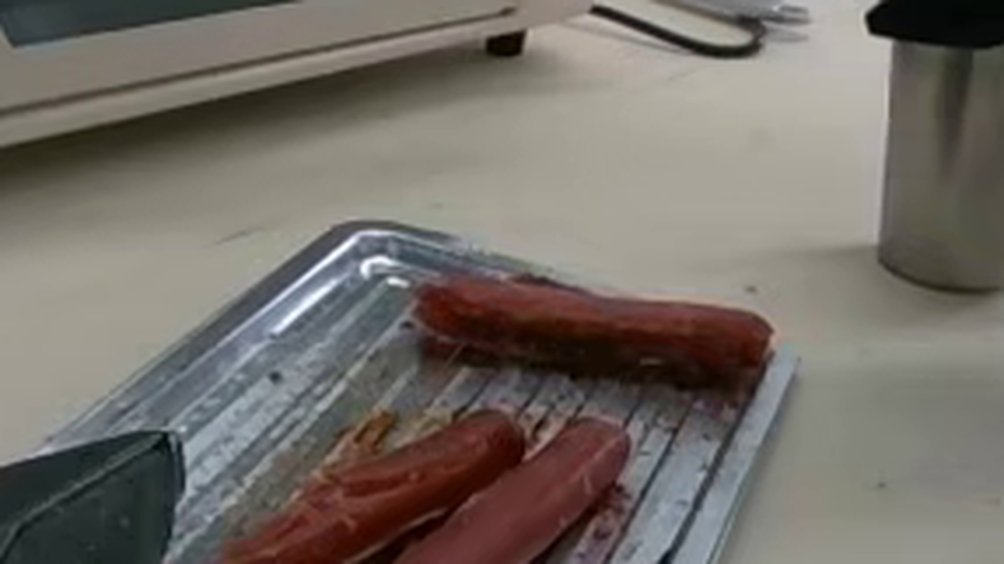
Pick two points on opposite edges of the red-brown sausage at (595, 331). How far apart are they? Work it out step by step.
Physical size ≈ 9.4 cm
Opposite edges: (414, 310), (768, 353)
Size in the image = √((768 − 414)² + (353 − 310)²) = 357 px
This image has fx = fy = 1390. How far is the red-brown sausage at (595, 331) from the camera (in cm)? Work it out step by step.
Depth = focal length × physical size ÷ size in the image = 1390 × 9.4 ÷ 357 = 36.6 cm
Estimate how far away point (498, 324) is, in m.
0.36
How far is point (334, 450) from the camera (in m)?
0.32
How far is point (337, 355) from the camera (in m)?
0.36
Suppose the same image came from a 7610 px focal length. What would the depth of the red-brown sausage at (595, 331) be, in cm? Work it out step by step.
Depth = focal length × physical size ÷ size in the image = 7610 × 9.4 ÷ 357 = 200.4 cm
